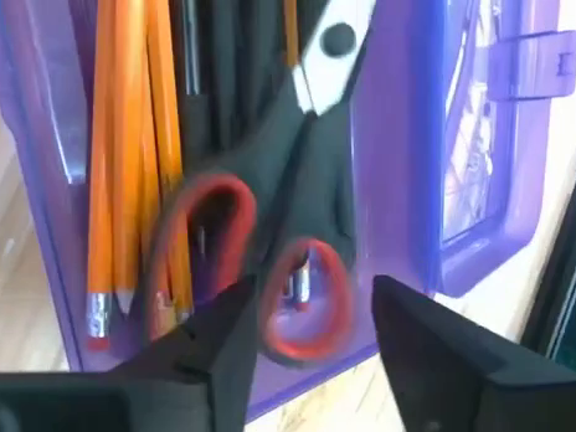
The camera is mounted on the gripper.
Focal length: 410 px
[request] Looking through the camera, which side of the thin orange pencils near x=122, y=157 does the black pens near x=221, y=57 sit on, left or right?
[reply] Right
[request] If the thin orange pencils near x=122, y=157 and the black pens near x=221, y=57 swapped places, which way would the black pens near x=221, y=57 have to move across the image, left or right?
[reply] Left
